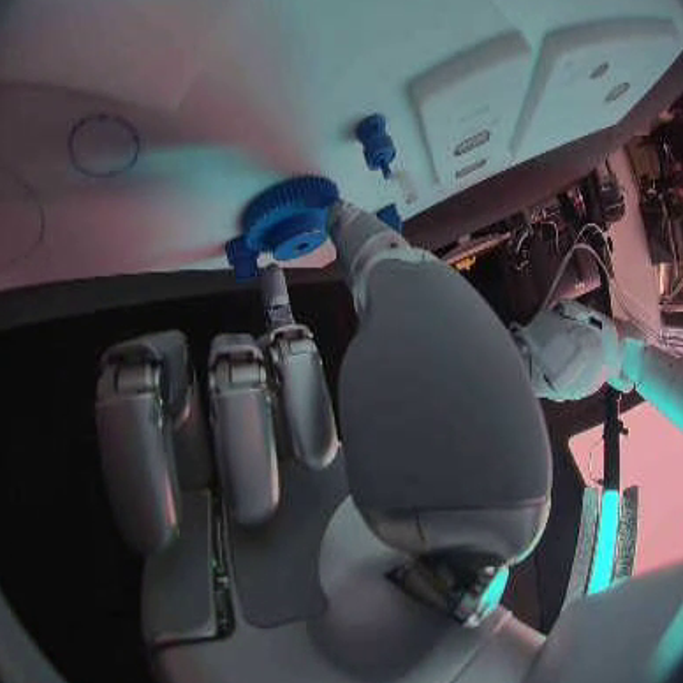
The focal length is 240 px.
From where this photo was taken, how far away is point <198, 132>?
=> 5.8 centimetres
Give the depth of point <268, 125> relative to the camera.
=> 7.0 centimetres
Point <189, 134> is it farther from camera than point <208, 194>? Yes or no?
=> no
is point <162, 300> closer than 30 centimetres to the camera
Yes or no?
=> yes
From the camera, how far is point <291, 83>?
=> 5.6 centimetres
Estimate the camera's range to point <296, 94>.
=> 6.1 centimetres
